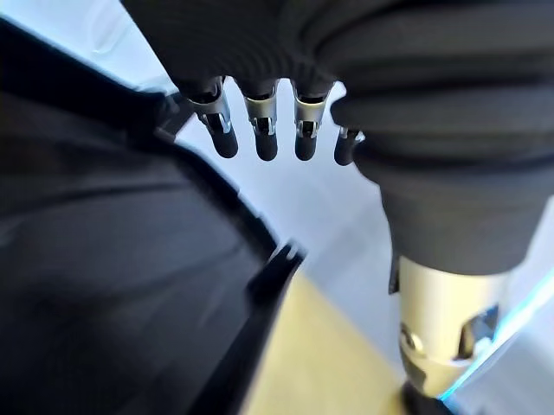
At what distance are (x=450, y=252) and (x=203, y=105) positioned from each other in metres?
0.122

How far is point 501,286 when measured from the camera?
70 mm

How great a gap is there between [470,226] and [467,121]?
0.96 inches

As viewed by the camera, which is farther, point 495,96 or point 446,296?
point 446,296

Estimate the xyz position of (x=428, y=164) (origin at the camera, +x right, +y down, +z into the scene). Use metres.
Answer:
(0.031, -0.013, 0.058)

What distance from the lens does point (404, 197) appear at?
6.4 cm

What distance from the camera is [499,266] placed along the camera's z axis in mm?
66

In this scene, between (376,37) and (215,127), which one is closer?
(376,37)

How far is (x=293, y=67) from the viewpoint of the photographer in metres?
0.074

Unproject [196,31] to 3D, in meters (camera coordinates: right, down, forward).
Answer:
(-0.023, -0.050, 0.071)

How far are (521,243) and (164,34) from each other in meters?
0.104

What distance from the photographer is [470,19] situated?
41mm

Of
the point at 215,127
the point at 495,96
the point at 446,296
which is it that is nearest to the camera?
the point at 495,96

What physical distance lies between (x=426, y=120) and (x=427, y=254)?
0.117ft

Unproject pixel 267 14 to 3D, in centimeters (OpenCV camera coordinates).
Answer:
(-0.4, -4.7, 6.0)

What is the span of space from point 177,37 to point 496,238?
95 millimetres

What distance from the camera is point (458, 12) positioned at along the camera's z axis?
0.042 meters

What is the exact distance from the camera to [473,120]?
0.048 metres

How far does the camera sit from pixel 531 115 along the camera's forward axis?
4.5 centimetres

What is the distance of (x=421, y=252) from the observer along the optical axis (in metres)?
0.072

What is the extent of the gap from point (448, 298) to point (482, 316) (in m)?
0.011

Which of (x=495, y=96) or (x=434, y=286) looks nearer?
(x=495, y=96)

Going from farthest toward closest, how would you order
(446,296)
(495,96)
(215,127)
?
(215,127) → (446,296) → (495,96)
